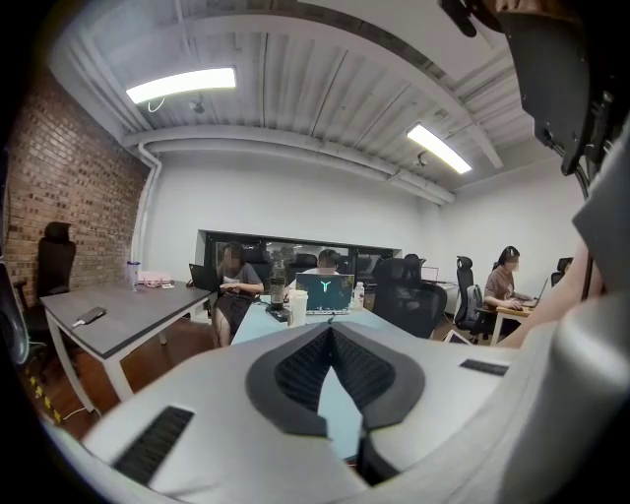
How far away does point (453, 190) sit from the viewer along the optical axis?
2.182 metres

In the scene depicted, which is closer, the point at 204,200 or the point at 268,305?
the point at 268,305

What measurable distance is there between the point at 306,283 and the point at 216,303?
937 mm

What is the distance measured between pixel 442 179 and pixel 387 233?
170.1cm

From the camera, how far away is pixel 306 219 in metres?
2.117

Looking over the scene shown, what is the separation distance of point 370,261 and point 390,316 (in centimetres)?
190.3

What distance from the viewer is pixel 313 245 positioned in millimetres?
2293

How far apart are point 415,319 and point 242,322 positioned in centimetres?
83.9

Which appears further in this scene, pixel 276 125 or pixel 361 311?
pixel 276 125

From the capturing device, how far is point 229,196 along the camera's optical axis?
5.901 ft

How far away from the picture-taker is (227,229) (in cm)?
178.2

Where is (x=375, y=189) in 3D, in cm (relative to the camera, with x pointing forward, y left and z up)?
(252.7, -98.2, 111.2)

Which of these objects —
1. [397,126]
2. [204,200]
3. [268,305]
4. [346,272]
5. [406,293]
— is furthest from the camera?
[346,272]

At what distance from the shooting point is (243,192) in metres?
1.859

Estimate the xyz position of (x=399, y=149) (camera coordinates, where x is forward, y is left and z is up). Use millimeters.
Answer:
(1886, -1193, 1564)

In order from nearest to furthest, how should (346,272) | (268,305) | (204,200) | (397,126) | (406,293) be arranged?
(406,293) < (268,305) < (397,126) < (204,200) < (346,272)

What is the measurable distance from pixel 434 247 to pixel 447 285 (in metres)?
1.062

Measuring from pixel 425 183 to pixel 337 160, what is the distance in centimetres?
144.3

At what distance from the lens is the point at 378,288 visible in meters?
0.955

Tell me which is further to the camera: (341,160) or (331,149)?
(341,160)

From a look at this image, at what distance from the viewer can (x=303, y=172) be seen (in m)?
2.132

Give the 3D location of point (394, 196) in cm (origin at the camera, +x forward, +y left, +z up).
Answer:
(266.4, -142.1, 105.7)

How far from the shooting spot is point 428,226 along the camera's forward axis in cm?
266.5
